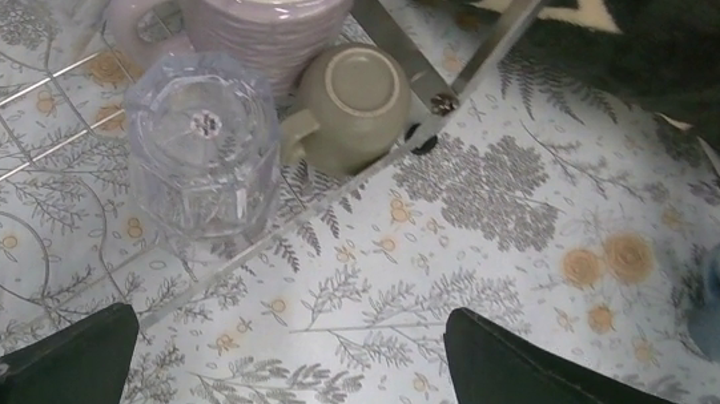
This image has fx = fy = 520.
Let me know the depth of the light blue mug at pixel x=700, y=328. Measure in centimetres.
36.8

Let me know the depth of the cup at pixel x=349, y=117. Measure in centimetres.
26.7

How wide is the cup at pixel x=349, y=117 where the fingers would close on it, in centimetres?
6.0

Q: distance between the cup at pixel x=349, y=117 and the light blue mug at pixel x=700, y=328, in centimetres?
30.9

